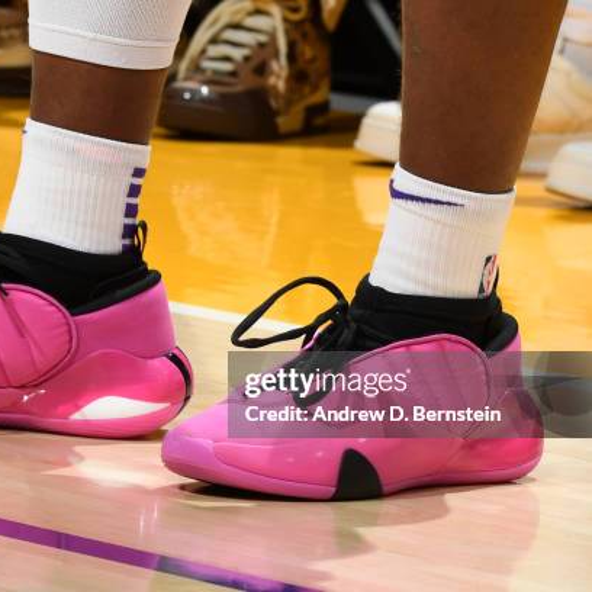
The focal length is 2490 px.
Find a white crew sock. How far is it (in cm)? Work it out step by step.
Location: (440, 238)
Opposite edges: (376, 256), (507, 221)
Span in pixels = sqrt((507 - 376)^2 + (256 - 221)^2) = 136 px
Actual span ≈ 8.9 cm
Distance = focal length * actual span / span in pixels = 2490 * 8.9 / 136 = 162.9 cm
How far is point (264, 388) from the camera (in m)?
1.64
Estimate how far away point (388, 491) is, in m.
1.64
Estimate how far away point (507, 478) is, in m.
1.69
